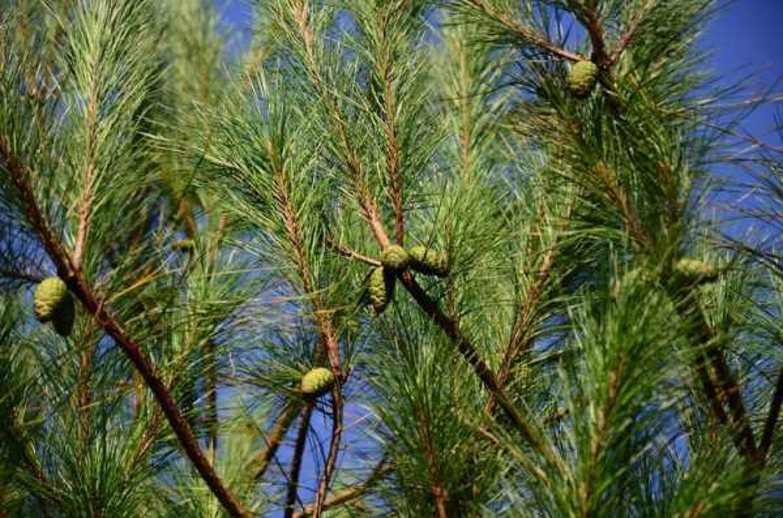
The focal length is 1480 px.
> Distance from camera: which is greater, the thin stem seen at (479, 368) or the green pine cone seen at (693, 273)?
The thin stem.
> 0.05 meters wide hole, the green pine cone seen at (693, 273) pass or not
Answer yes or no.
Yes.
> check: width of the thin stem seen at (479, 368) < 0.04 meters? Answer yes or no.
Yes.
